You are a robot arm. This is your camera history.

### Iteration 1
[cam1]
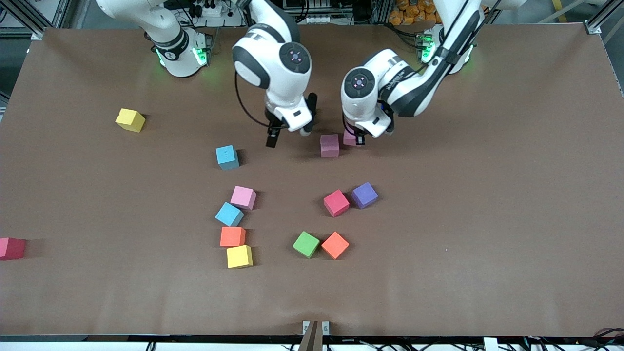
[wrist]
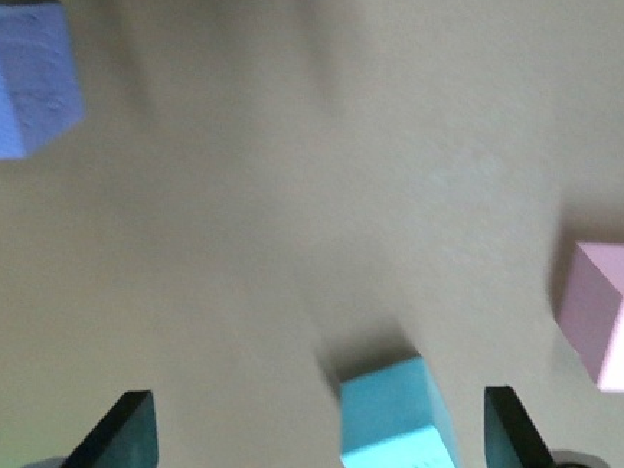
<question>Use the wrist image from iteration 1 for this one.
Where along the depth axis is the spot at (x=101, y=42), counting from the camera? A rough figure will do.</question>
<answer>Depth: 290 millimetres.</answer>

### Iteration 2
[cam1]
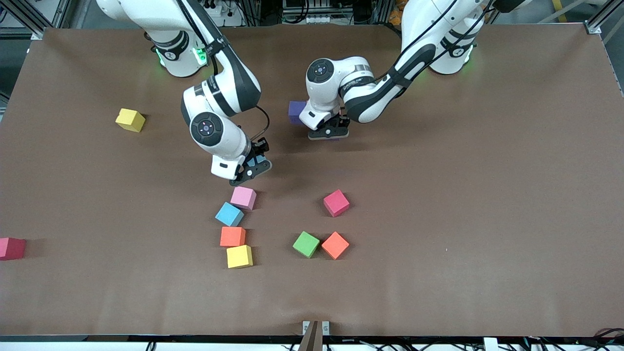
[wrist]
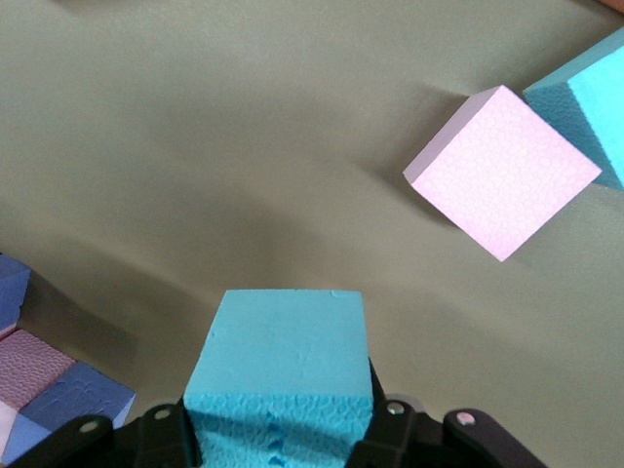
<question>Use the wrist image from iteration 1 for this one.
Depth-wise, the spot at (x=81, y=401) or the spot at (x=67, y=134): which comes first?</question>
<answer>The spot at (x=67, y=134) is closer to the camera.</answer>
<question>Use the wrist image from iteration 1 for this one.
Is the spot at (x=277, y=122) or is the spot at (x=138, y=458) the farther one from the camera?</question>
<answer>My answer is the spot at (x=277, y=122).</answer>

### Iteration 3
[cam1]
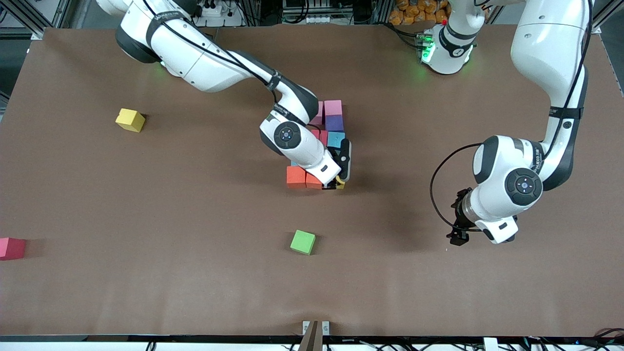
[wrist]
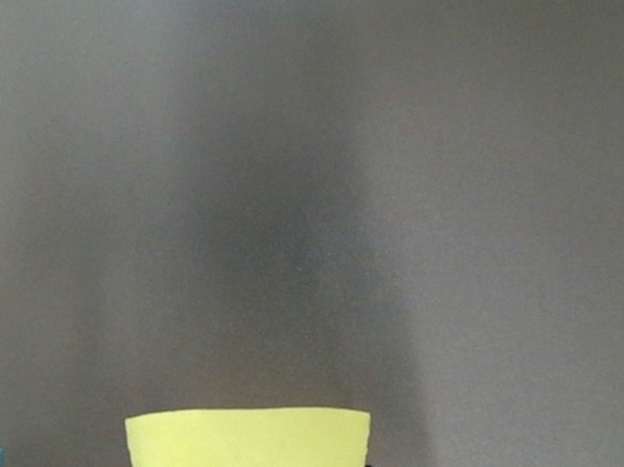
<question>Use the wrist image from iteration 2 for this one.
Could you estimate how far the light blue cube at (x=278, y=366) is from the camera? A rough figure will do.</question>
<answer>About 121 millimetres from the camera.</answer>
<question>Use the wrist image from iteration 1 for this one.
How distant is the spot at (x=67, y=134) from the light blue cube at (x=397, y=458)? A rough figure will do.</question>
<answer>They're about 262 millimetres apart.</answer>
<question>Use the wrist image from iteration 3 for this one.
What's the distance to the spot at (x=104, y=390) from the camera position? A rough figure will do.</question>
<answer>It's 204 millimetres away.</answer>
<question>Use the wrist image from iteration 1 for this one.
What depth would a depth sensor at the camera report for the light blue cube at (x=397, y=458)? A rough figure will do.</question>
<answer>Somewhere near 331 millimetres.</answer>
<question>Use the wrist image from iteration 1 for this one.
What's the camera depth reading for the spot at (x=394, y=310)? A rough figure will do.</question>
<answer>I'd say 355 millimetres.</answer>
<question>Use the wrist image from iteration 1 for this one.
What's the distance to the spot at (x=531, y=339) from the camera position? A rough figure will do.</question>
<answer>Somewhere near 361 millimetres.</answer>
